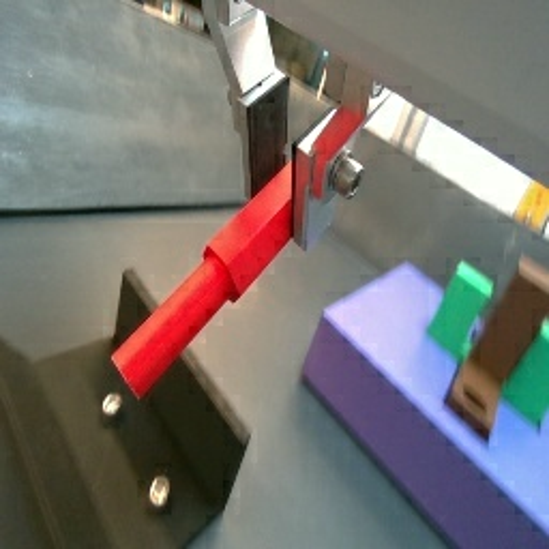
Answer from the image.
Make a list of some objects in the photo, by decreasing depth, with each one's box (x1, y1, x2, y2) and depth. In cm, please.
green plastic block: [427, 262, 493, 360], 29.3 cm
green plastic block: [502, 320, 549, 427], 27.2 cm
brown plastic part: [446, 257, 549, 437], 26.3 cm
purple block: [305, 264, 549, 549], 25.2 cm
black metal bracket: [0, 270, 249, 549], 17.4 cm

